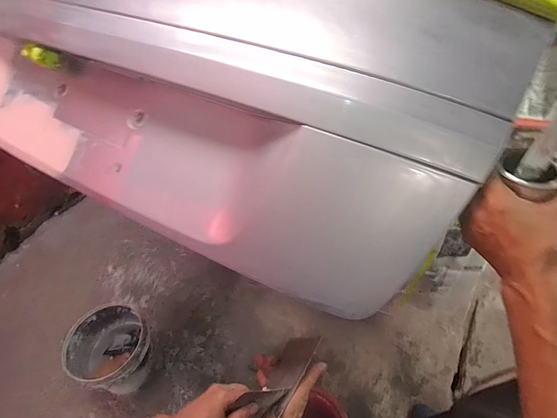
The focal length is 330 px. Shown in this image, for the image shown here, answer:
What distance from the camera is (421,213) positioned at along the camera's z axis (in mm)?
373

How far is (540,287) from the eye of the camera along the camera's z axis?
332mm

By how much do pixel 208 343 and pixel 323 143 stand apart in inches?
52.87

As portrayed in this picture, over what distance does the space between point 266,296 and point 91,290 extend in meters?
0.90

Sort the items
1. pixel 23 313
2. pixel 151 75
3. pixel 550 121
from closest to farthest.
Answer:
pixel 550 121, pixel 151 75, pixel 23 313

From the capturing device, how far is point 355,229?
15.91 inches

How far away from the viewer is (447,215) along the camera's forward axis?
37.1 centimetres

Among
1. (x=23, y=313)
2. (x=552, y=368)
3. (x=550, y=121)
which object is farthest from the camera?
(x=23, y=313)

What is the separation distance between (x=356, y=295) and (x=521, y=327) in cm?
17.1

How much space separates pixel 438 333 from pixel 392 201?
1.41 meters

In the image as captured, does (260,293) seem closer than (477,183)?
No

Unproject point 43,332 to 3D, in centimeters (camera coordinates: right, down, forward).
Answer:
(-117.0, 61.2, 162.2)

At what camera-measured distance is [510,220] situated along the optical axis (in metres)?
0.35

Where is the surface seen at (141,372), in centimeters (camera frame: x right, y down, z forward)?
(-56.2, 67.1, 134.0)

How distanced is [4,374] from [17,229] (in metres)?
0.89

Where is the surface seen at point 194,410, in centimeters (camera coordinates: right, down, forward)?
(-11.9, 28.7, 46.4)

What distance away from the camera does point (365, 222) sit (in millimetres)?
398

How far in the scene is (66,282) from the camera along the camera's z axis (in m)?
1.68

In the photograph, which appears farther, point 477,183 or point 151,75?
point 151,75

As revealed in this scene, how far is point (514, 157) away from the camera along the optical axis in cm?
38.6

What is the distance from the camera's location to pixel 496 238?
35.7cm

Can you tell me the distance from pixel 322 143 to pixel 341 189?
0.06m

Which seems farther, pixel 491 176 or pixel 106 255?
pixel 106 255
